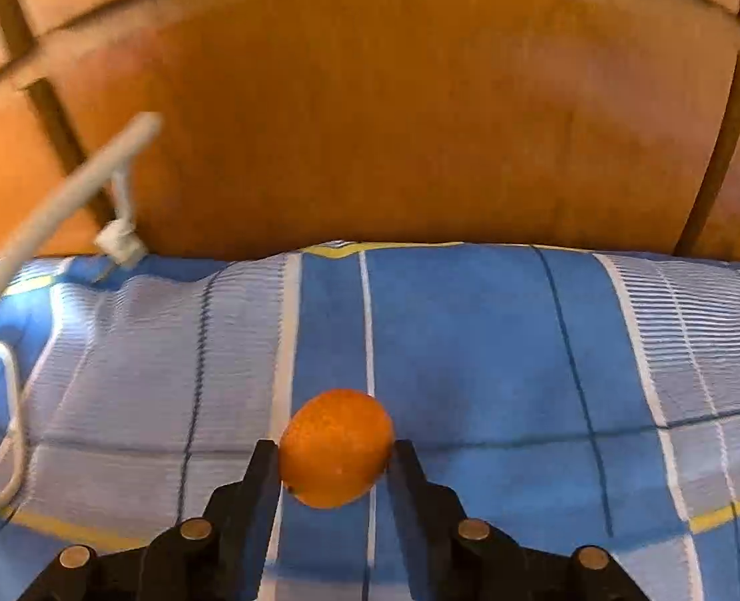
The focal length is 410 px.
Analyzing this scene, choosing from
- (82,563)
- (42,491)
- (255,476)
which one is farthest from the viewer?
(42,491)

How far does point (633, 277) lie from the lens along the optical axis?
7.51 inches

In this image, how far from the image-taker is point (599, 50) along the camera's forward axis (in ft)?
0.484

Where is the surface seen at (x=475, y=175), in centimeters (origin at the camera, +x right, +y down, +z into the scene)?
(5.5, -6.6, 20.3)

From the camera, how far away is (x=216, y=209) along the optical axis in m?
0.212

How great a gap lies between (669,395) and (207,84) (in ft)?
0.847

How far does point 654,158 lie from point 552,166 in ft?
0.228

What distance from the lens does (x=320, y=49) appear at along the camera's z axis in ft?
0.511

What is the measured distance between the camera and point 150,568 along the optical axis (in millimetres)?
55

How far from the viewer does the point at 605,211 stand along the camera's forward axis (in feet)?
0.703

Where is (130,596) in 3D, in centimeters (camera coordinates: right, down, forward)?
(-4.5, 5.6, 5.3)

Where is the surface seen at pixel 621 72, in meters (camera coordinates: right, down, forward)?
(0.128, -0.117, 0.154)

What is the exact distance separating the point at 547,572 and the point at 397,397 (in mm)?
103

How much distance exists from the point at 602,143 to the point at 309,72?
153mm

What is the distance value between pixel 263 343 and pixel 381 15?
15.8 cm

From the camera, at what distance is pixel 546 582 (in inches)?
2.42

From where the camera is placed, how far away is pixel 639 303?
0.181 m

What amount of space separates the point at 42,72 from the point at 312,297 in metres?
0.197

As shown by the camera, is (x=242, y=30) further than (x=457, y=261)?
No

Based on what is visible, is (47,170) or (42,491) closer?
(42,491)

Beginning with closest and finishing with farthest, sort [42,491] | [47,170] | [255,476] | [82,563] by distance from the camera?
[82,563] < [255,476] < [42,491] < [47,170]

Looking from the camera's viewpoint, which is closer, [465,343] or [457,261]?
[465,343]

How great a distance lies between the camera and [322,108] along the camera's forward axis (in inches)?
6.95
